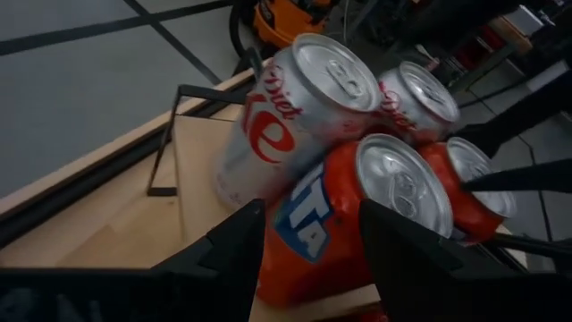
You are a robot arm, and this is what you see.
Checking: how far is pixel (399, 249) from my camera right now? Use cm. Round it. Somewhere near 8 cm.
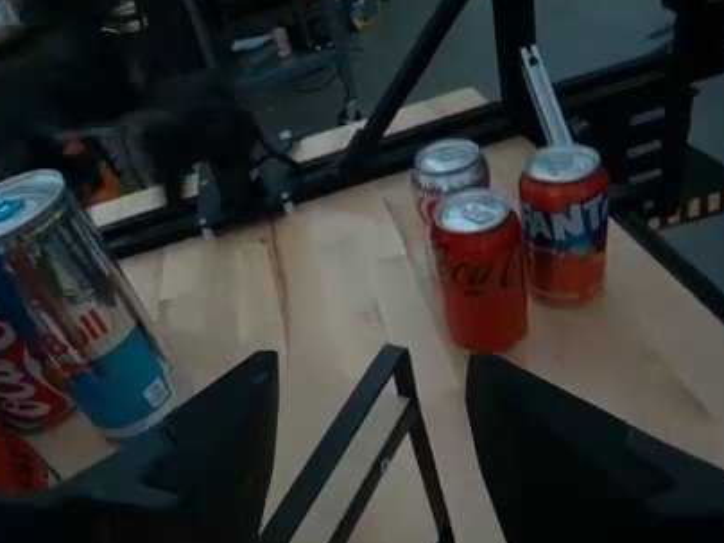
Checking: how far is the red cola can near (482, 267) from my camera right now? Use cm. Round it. Somewhere near 42 cm.
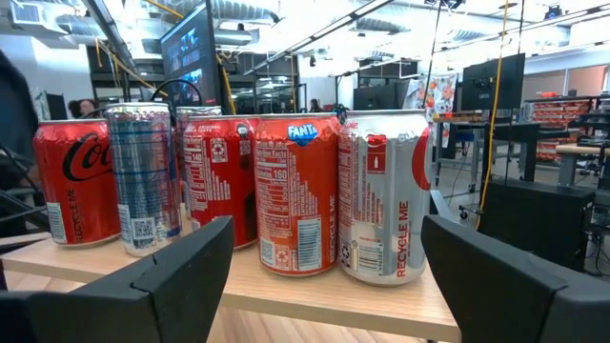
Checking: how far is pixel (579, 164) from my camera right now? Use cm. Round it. Somewhere near 238 cm.
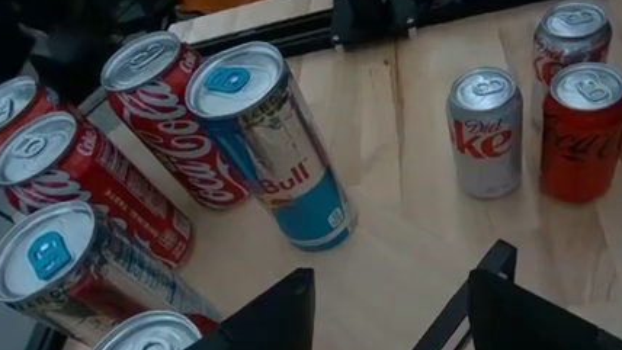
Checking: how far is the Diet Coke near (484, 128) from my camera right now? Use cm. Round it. Somewhere near 39 cm.
